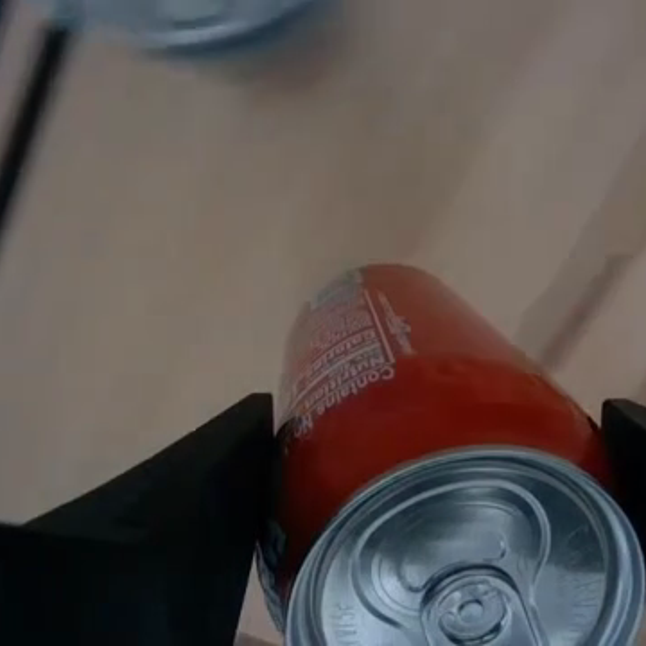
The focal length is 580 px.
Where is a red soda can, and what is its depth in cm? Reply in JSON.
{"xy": [451, 523], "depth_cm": 7.9}
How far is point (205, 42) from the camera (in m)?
0.199
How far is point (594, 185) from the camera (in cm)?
22.6
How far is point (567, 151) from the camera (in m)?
0.221
